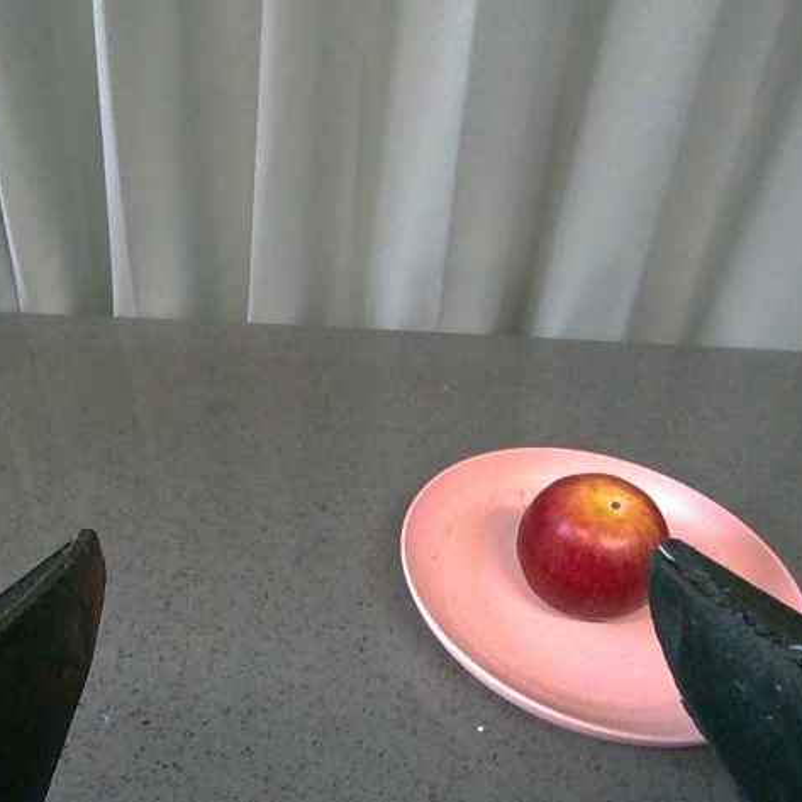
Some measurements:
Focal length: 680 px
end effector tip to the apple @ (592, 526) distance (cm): 29.3
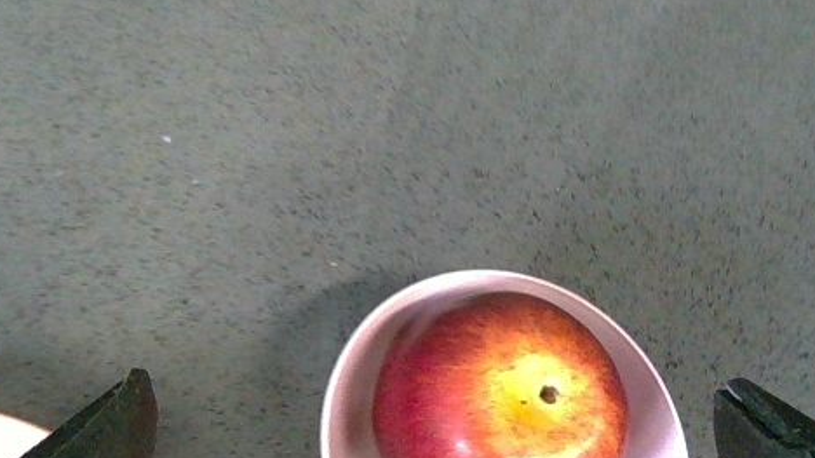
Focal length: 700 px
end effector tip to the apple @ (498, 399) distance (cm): 10.0
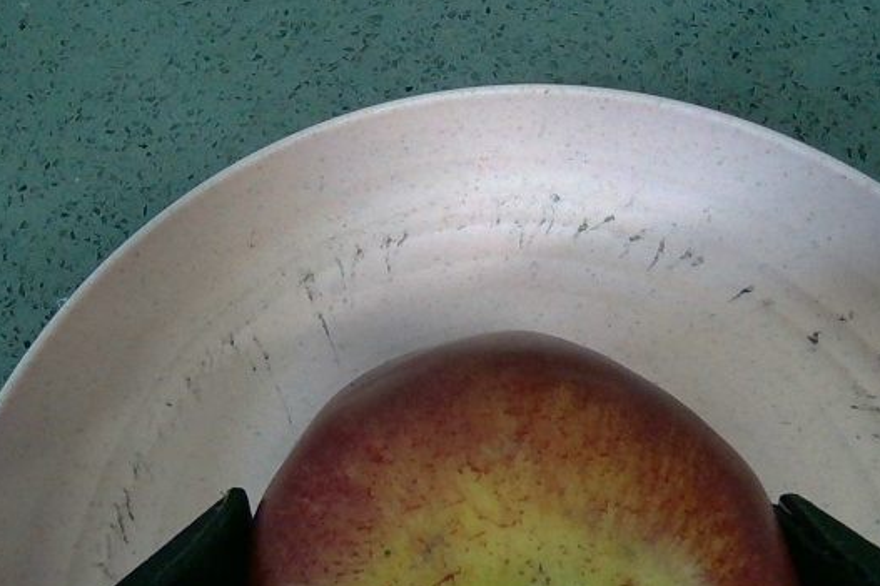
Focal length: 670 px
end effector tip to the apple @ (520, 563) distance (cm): 3.3
